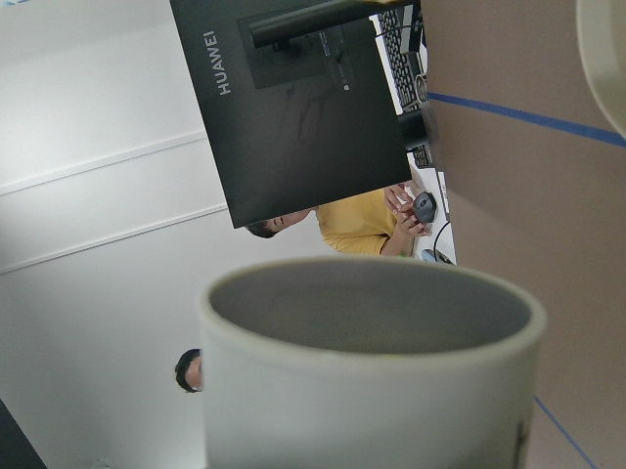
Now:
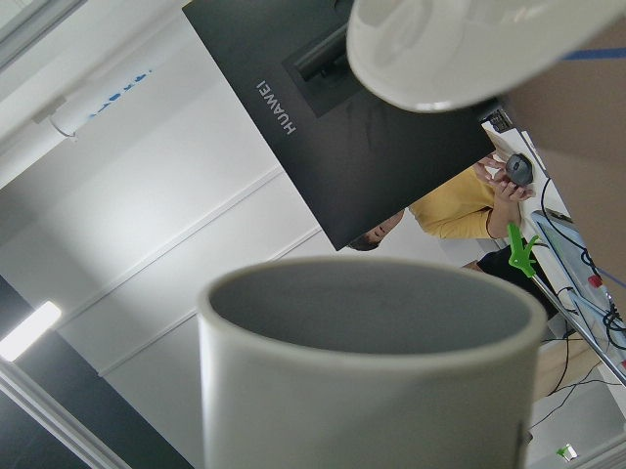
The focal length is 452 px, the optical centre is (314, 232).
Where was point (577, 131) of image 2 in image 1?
[487, 183]
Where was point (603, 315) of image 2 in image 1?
hidden
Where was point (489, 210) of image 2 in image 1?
[386, 237]
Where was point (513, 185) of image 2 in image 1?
[414, 218]
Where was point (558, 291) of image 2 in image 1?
hidden
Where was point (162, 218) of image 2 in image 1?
[57, 142]
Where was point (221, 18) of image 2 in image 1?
out of view
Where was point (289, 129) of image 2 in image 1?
[223, 90]
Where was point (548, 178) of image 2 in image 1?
[447, 221]
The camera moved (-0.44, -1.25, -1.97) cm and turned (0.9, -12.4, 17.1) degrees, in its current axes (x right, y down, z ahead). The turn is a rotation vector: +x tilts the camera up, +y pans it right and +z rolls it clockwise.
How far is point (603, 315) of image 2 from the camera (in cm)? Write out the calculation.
Same point in image 1: hidden, so can't triangulate
Depth by eye ≈ 114.7 cm
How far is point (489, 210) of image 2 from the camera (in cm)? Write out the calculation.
Same point in image 1: (386, 237)
Lens distortion: small
Corrected for the turn = (386, 237) rotated by (-0.9, 12.4, -17.1) degrees = (489, 207)
Parallax in y = 207 − 210 = -3 px, too small to triangulate
Depth by eye ≈ 154.2 cm
